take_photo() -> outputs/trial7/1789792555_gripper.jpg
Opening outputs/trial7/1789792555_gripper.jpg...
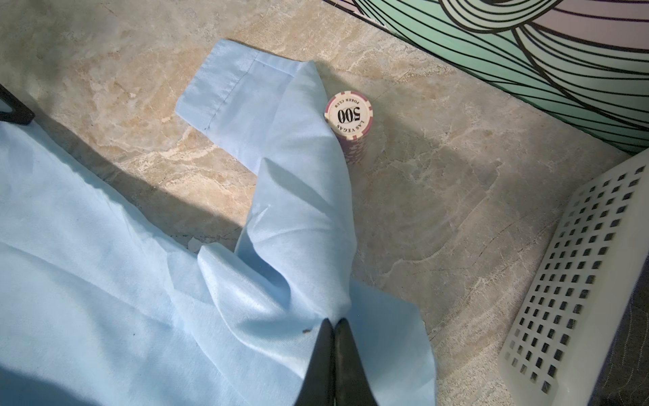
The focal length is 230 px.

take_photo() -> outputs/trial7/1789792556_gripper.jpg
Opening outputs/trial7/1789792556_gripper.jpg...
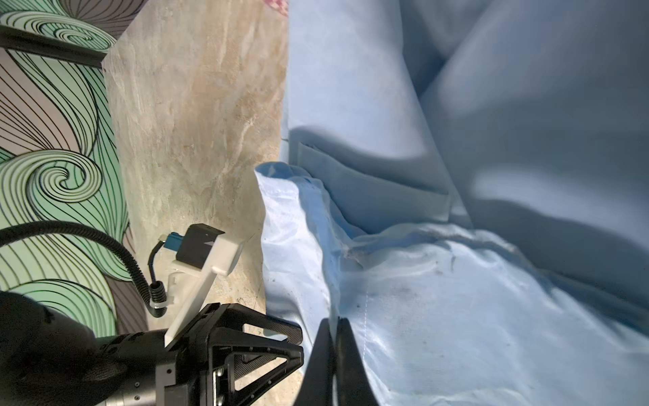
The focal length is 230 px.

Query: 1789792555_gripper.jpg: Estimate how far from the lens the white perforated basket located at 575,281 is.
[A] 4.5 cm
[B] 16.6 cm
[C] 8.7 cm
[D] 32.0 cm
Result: B
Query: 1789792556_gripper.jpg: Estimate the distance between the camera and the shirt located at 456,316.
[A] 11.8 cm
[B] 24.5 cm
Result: A
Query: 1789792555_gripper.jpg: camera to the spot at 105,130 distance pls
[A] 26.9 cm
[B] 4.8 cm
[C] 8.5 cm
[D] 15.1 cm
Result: A
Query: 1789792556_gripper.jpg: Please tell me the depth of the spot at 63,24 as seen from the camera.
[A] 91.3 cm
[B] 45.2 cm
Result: B
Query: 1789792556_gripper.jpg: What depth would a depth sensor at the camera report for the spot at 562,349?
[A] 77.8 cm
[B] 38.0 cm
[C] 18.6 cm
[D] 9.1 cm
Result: D
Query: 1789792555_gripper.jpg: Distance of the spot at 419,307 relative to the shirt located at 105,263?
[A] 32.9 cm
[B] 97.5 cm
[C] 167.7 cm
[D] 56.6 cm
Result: A
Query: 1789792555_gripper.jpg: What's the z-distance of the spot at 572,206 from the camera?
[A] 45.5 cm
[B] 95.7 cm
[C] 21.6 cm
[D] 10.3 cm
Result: C
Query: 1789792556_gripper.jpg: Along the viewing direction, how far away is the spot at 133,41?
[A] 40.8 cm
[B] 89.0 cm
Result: A
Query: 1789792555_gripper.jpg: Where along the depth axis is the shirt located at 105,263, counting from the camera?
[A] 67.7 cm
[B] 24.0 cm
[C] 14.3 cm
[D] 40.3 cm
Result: B
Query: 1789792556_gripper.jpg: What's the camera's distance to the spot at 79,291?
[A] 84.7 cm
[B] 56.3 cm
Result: B
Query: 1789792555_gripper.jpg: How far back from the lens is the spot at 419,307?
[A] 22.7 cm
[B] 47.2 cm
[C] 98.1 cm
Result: A
